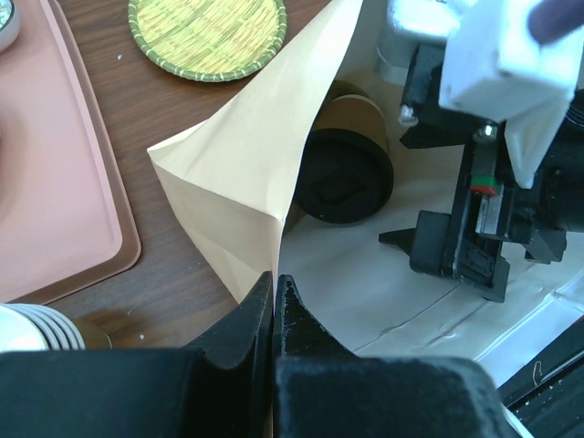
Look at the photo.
Point to a takeout coffee, then give the depth in centimeters. If it isn't there, say skip. -> (347, 174), 28.3 centimeters
Please estimate how far the spot at pixel (174, 63) lies from the spot at pixel (520, 221). In centimeters, please. -> approximately 38.3 centimeters
